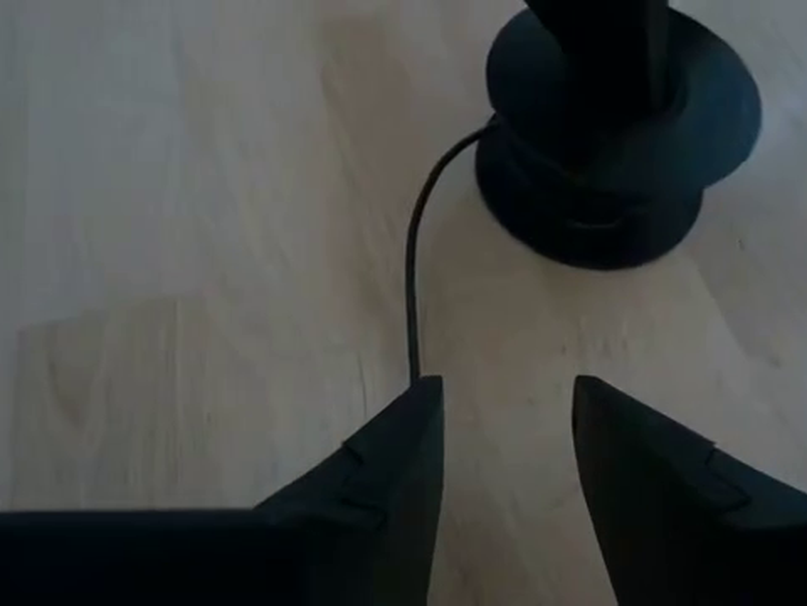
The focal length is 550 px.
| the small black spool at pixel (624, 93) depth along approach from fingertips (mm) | 40 |
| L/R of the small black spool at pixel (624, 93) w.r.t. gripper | right |
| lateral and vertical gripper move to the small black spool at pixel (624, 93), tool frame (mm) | 27 right, 58 up |
